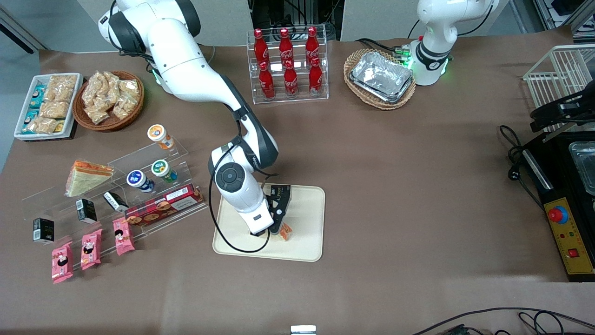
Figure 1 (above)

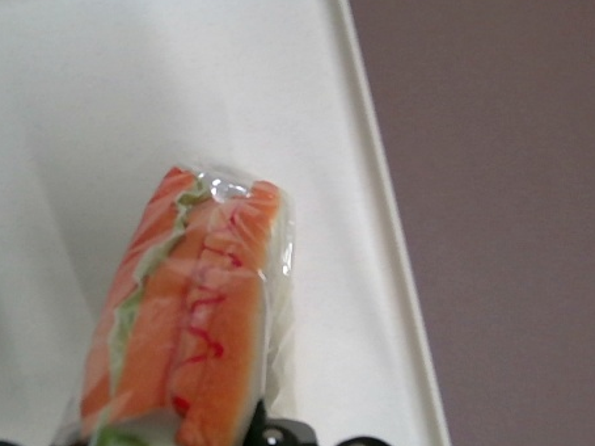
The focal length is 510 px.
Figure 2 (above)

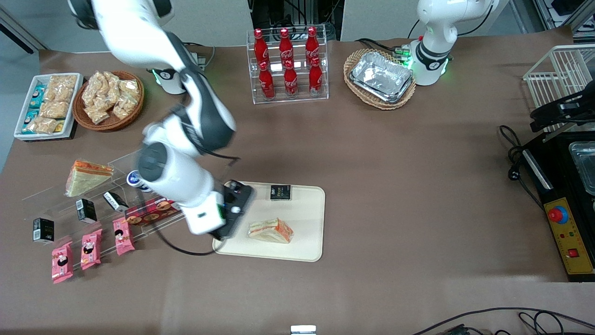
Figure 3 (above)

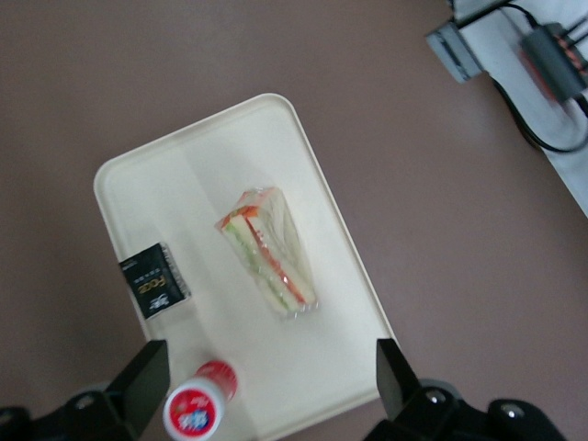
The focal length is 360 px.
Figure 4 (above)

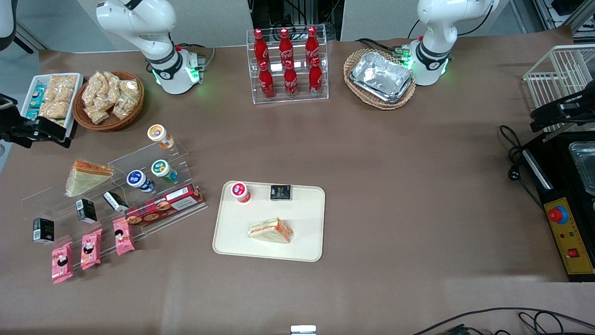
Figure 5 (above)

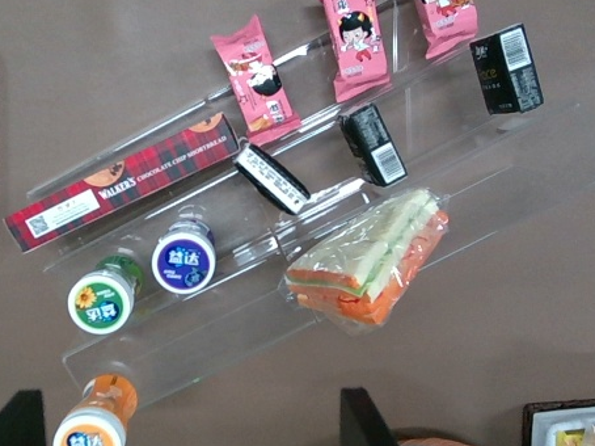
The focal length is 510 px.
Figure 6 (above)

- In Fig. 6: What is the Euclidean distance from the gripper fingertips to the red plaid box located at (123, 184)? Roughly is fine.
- 353 millimetres.
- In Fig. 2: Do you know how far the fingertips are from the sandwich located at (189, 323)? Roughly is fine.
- Around 54 millimetres, I'd say.
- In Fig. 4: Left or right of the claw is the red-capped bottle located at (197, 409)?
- The answer is left.
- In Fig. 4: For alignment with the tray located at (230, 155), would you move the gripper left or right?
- Hmm, left.
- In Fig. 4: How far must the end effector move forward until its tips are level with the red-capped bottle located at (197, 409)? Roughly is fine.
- Looks like 157 millimetres.
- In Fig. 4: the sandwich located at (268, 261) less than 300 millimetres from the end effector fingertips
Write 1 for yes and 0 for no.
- 1
